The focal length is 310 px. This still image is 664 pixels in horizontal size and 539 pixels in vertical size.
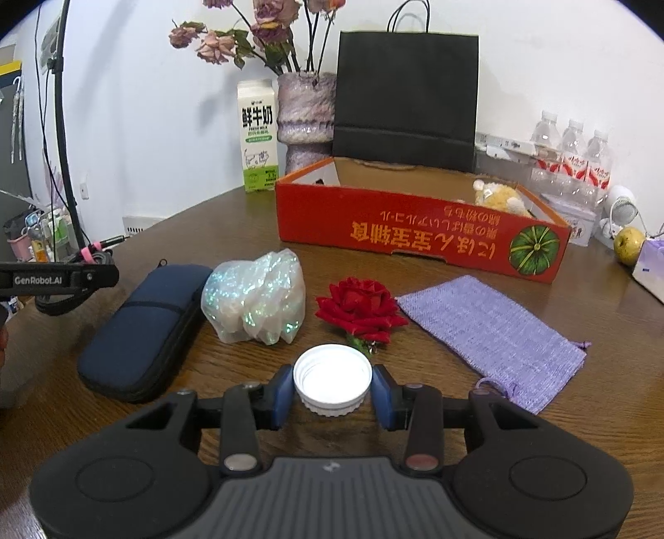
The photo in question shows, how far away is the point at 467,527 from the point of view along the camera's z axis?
37mm

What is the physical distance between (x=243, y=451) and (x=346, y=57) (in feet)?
1.967

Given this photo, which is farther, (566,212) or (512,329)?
(566,212)

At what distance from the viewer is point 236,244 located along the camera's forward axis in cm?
35.7

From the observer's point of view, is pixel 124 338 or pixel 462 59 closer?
pixel 124 338

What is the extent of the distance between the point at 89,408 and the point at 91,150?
4.771ft

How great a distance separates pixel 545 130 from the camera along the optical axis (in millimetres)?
420

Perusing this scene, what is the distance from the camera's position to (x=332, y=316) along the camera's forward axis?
0.199 meters

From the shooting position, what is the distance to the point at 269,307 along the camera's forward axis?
0.178m

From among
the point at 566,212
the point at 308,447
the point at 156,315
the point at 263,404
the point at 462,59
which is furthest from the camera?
the point at 566,212

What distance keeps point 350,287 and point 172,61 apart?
977 mm

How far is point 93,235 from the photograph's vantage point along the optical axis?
125.9cm

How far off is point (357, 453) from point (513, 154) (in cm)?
50.4

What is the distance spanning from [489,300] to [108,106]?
140.0 cm

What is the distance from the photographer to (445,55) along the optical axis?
1.202 feet

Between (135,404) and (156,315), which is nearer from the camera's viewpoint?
(135,404)

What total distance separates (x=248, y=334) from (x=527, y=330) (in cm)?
21.0

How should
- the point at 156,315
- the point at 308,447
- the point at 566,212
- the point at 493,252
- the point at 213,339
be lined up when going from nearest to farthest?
the point at 308,447
the point at 156,315
the point at 213,339
the point at 493,252
the point at 566,212

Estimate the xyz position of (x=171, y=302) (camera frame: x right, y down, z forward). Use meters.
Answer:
(-0.117, 0.002, 0.203)

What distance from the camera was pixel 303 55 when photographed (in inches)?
21.07

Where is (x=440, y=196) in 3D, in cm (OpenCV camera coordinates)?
(18.3, -17.6, 48.3)

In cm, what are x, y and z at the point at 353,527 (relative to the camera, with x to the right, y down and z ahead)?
(0.3, 3.6, 4.0)

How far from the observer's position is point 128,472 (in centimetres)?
4.4
